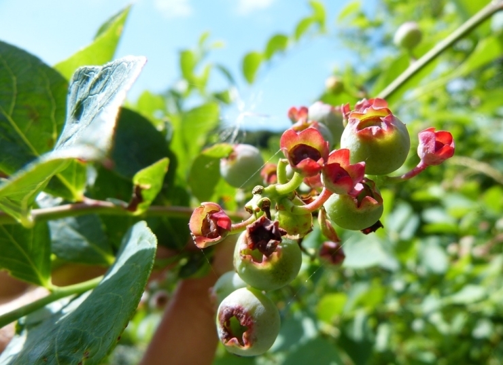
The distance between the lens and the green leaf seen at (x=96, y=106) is 9 centimetres.
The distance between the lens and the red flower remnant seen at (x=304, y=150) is 9 centimetres.
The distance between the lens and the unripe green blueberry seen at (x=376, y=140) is 9 centimetres.
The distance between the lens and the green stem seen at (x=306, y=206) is 9 centimetres.
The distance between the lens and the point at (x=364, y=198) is 9 centimetres.
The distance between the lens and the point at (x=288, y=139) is 9 centimetres.
